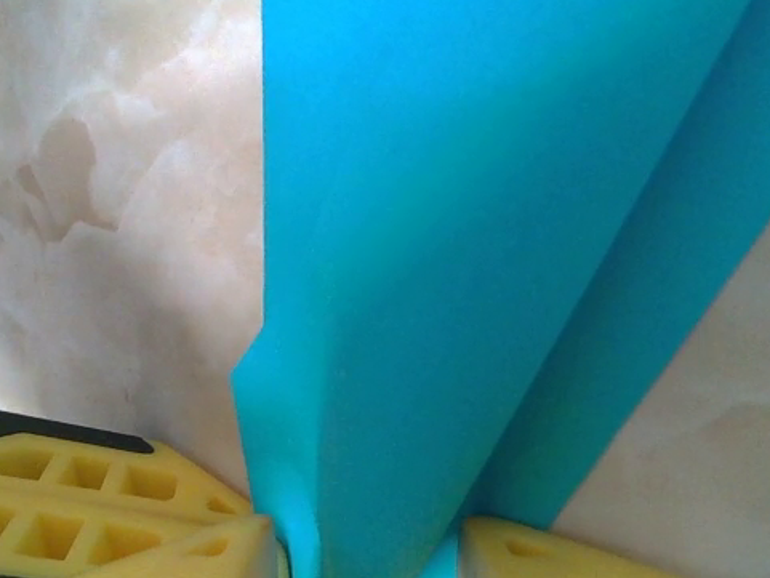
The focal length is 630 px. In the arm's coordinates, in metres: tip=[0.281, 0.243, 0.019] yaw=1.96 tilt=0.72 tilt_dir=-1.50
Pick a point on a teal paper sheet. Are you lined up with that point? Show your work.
Teal paper sheet: at (477, 109)
Spot straight below the gripper: (369, 547)
Offset right in the image ~ 0.017 m
Offset up in the image ~ 0.061 m
Image right, in the arm's axes = (cos(yaw), sin(yaw)) = (cos(1.96), sin(1.96)) = (-0.379, 0.925)
Image up, in the arm's axes = (-sin(yaw), cos(yaw)) = (-0.925, -0.379)
Move = offset right * image right + offset up * image up = 0.017 * (-0.379, 0.925) + 0.061 * (-0.925, -0.379) = (-0.063, -0.007) m
New position = tip + move = (0.281, 0.243) + (-0.063, -0.007) = (0.218, 0.236) m
Length of the move = sqrt((-0.063)**2 + (-0.007)**2) = 0.063 m
Lined up (within 0.02 m)? 0.063 >= 0.02, so no
